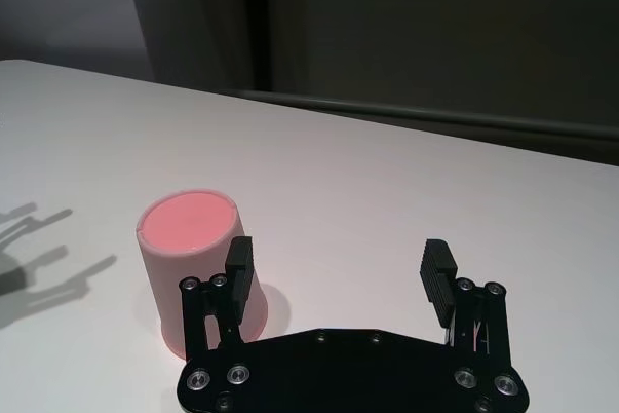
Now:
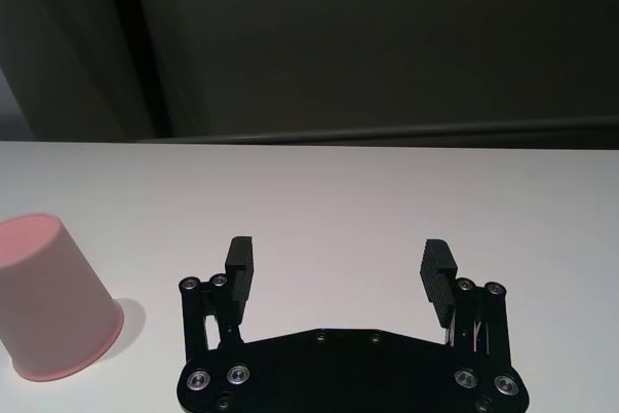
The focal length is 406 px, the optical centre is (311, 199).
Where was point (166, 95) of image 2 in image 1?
[273, 43]
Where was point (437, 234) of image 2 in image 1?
[612, 277]
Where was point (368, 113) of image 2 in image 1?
[483, 95]
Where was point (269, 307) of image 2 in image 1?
[421, 326]
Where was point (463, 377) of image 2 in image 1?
on the gripper
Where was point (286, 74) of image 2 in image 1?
[404, 39]
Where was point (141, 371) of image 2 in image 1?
hidden
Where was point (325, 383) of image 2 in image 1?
on the gripper
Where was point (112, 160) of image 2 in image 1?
[237, 117]
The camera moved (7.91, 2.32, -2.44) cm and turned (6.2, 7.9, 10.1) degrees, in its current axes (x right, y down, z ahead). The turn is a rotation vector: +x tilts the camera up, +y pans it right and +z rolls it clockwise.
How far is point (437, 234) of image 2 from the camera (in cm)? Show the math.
Match in image 1: (612, 277)
Lens distortion: small
Without the rotation = (612, 277) rotated by (-6.2, -7.9, -10.1) degrees = (549, 268)
Shift in x = 549 − 437 = 112 px
Pixels from centre = 549 − 311 = 238 px
Depth = (focal length × move right − pixels from centre × move ahead) / shift = (406 × 7.91 − 238 × (-2.44)) / 112 = (3211.46 − (-580.72)) / 112 = 3792.18 / 112 = 33.9 cm
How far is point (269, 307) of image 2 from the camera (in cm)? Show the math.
Match in image 1: (421, 326)
Lens distortion: small
Without the rotation = (421, 326) rotated by (-6.2, -7.9, -10.1) degrees = (390, 354)
Shift in x = 390 − 269 = 121 px
Pixels from centre = 390 − 311 = 79 px
Depth = (focal length × move right − pixels from centre × move ahead) / shift = (406 × 7.91 − 79 × (-2.44)) / 121 = (3211.46 − (-192.76)) / 121 = 3404.22 / 121 = 28.1 cm
